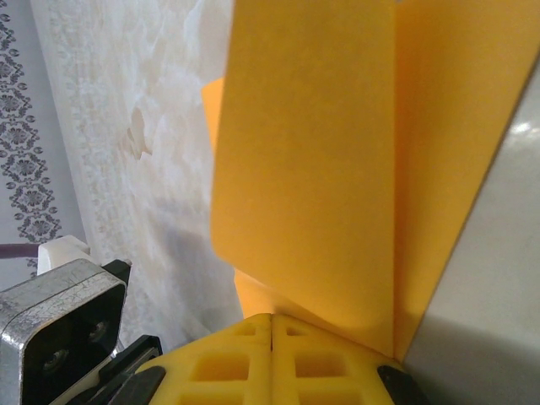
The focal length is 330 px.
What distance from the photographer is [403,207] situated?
5.6 cm

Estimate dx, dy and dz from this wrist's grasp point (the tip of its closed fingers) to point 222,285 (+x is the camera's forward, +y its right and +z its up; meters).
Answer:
(0.038, -0.020, 0.004)

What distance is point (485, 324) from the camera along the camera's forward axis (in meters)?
0.050

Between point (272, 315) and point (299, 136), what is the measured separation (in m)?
0.051

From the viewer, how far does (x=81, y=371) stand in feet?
0.444

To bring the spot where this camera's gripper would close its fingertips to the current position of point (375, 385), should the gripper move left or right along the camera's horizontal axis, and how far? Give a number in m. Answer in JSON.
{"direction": "right", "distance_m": 0.018}

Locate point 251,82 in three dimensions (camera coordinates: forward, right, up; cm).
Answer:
(6.3, -0.4, 2.4)

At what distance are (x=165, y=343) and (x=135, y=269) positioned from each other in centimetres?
7.0

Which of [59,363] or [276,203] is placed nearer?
[276,203]

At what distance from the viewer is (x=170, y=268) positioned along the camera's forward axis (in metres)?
0.188

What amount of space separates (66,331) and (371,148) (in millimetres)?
118

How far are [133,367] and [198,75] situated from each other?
14.9 centimetres

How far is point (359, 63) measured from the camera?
2.08 inches

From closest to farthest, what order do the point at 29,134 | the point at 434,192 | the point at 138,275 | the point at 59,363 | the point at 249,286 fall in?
the point at 434,192 < the point at 249,286 < the point at 59,363 < the point at 138,275 < the point at 29,134

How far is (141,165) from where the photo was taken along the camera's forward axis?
0.632 feet

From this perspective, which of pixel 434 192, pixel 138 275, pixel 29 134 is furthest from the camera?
pixel 29 134

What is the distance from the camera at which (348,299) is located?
6.9 centimetres

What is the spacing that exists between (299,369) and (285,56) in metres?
0.062

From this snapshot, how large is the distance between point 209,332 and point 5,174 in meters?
0.656

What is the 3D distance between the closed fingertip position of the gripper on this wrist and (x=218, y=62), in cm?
8.0

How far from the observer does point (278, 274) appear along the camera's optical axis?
0.077 metres

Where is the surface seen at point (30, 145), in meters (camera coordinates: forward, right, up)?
(0.623, -0.454, 0.115)

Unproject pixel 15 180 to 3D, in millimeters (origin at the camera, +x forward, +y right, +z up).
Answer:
(615, -477, 49)

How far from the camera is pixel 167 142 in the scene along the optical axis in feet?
0.485

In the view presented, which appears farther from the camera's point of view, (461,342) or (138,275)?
(138,275)

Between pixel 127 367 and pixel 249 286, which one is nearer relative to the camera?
pixel 249 286

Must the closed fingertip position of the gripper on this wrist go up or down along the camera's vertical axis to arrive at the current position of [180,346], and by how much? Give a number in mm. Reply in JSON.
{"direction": "down", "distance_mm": 53}
